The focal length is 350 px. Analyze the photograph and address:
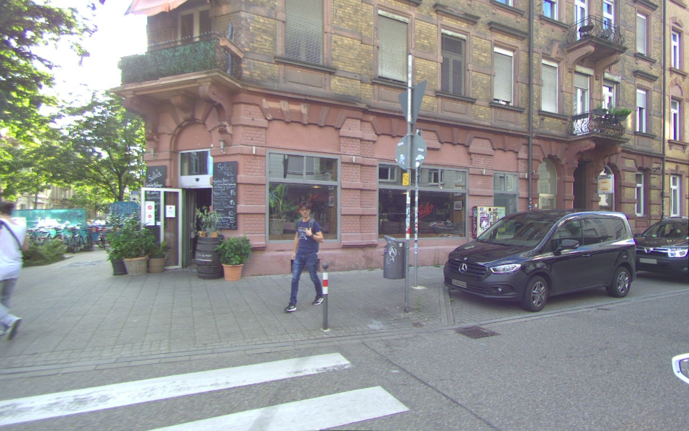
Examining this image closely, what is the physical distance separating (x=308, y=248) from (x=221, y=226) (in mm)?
3600

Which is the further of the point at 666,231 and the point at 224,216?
the point at 666,231

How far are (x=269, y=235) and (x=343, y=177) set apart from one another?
2543 mm

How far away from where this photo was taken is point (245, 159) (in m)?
8.71

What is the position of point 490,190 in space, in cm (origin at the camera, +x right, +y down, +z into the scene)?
(506, -95, 1245)

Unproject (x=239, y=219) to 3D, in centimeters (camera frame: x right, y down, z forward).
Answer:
(-263, 4, 868)

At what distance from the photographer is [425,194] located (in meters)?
14.7

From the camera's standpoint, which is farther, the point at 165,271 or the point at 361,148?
the point at 361,148

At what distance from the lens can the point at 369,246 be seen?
1031cm

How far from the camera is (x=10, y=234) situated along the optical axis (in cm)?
440

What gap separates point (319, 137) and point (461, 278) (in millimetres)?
5218

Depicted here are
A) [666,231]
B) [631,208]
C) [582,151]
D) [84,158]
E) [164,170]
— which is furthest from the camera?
[84,158]

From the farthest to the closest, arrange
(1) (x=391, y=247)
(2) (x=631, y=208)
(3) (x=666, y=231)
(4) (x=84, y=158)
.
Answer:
(4) (x=84, y=158) > (2) (x=631, y=208) > (3) (x=666, y=231) > (1) (x=391, y=247)

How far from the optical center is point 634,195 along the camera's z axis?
17.4m

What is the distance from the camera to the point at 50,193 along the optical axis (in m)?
61.5

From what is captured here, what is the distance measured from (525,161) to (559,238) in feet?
24.6

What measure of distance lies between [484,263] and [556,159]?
1007cm

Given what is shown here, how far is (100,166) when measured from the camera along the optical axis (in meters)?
34.6

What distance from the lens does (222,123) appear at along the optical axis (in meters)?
8.52

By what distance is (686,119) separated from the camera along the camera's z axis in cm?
1851

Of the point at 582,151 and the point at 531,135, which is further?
the point at 582,151

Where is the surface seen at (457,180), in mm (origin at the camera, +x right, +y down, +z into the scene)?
(3806, -1268, 12257)

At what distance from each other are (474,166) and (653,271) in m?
5.81
